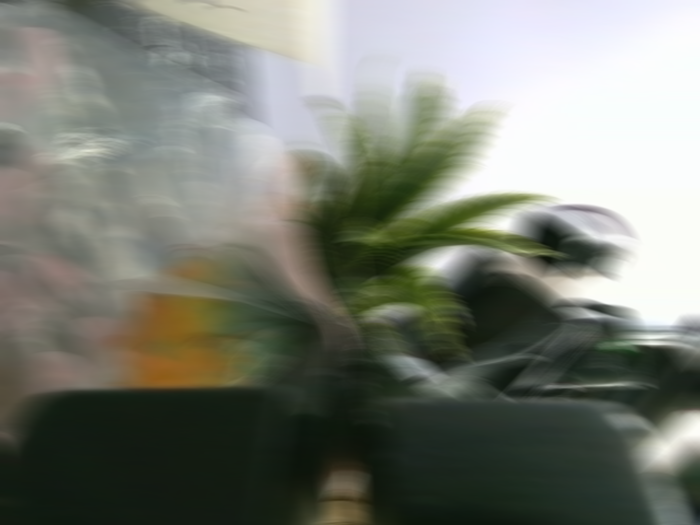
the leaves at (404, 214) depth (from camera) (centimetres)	13.4
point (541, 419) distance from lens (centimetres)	3.4
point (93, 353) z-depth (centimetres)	17.7
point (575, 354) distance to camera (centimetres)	34.0
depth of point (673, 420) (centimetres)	192.5
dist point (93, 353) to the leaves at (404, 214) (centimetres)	14.2
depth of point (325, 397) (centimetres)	7.7
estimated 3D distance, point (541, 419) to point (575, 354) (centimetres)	35.3
